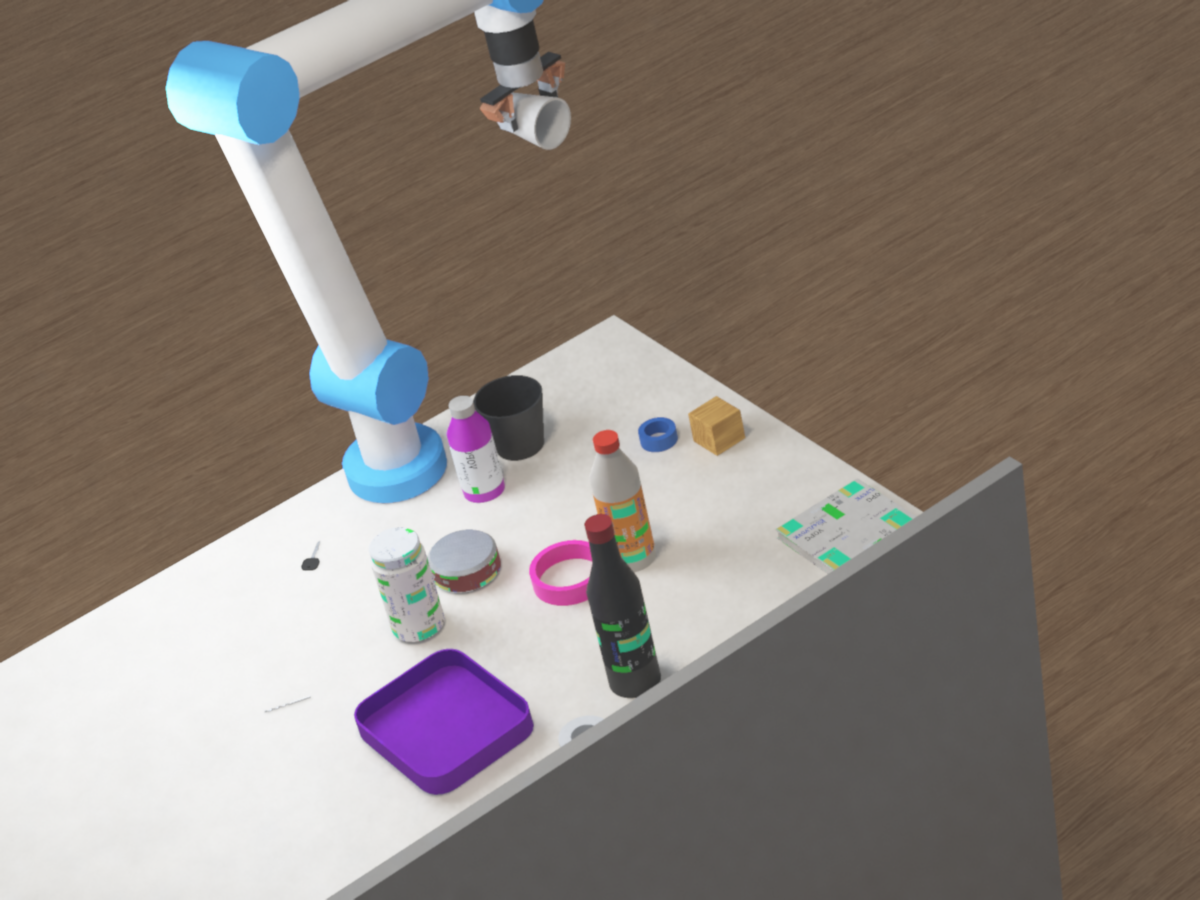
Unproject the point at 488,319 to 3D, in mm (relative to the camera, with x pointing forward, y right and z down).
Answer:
(4685, -221, -258)

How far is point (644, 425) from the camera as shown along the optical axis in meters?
2.994

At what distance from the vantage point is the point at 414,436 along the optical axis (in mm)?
2994

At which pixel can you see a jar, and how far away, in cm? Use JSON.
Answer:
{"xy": [406, 584], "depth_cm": 271.5}

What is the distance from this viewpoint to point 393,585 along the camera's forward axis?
2715 mm

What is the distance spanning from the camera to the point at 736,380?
437.5 centimetres

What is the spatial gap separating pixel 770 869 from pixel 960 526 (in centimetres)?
43.5

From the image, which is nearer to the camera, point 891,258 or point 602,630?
point 602,630

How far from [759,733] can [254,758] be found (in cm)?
58.2

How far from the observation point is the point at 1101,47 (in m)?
5.085

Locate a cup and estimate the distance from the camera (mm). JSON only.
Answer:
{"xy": [513, 415], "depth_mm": 2958}

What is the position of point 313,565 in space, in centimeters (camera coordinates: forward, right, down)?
(291.8, -35.3, 14.2)

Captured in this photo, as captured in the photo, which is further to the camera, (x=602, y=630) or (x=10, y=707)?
(x=10, y=707)

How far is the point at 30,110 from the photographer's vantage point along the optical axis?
5774mm

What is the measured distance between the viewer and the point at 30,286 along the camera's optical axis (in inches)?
201.13

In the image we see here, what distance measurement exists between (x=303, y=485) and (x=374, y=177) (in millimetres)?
1080

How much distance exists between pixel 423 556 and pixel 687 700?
1.442ft

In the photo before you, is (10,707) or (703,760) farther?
(10,707)

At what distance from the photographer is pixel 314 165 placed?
5.302 metres
